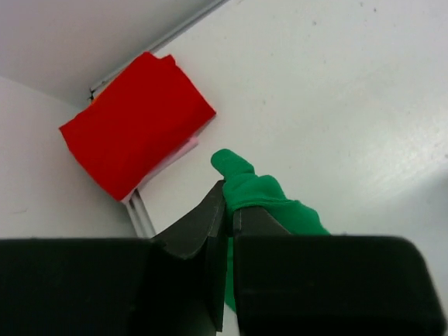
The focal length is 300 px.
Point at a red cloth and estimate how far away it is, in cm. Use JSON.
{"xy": [148, 111], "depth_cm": 55.4}
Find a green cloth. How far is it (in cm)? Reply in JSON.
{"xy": [246, 189], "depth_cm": 13.0}
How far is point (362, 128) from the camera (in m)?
0.506
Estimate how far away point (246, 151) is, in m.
0.556
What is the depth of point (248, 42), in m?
0.597
